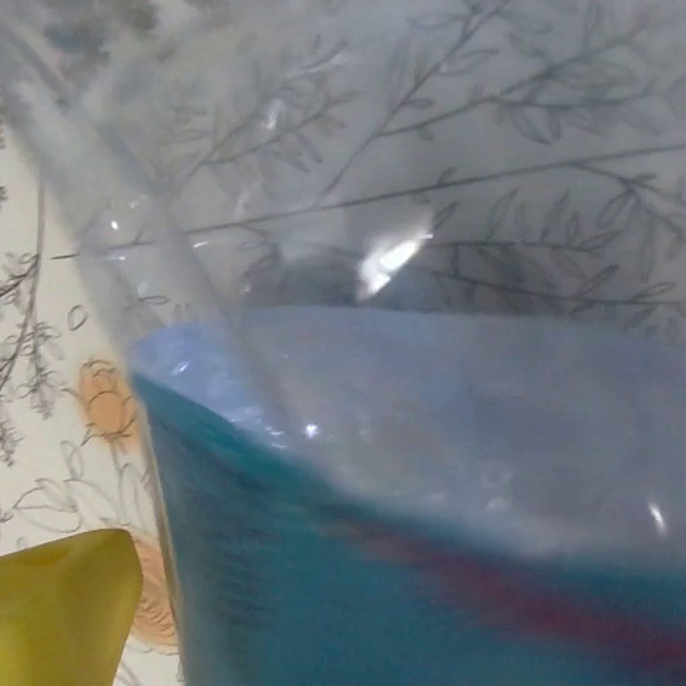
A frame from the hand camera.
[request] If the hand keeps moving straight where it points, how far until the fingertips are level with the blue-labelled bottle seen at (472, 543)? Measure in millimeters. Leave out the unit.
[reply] 9
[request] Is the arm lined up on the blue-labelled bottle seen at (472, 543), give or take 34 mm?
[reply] Yes
